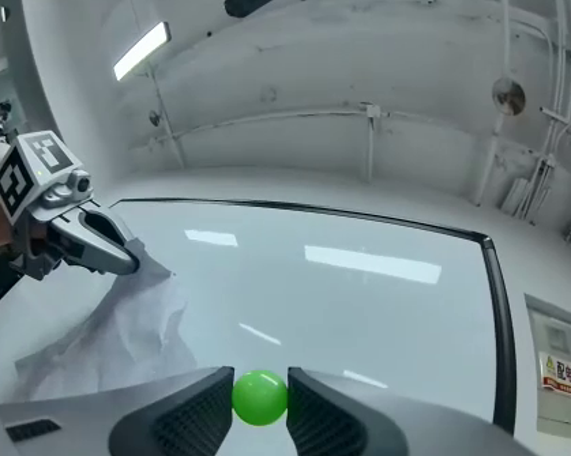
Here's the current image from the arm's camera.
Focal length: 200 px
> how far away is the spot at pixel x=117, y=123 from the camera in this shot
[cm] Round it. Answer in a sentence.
In this image, the depth of the spot at pixel x=117, y=123 is roughly 245 cm.
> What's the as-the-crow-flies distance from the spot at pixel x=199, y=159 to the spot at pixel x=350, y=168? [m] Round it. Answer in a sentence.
The actual distance between the spot at pixel x=199, y=159 and the spot at pixel x=350, y=168 is close to 1.66 m.
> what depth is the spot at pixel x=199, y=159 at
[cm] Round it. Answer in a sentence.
The z-distance from the camera to the spot at pixel x=199, y=159 is 228 cm.
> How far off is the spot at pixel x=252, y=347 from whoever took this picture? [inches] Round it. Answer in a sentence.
Looking through the camera, the spot at pixel x=252, y=347 is about 6 in away.
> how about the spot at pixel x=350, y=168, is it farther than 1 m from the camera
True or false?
true
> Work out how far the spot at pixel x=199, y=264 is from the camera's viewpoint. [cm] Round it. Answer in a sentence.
The z-distance from the camera to the spot at pixel x=199, y=264 is 27 cm.
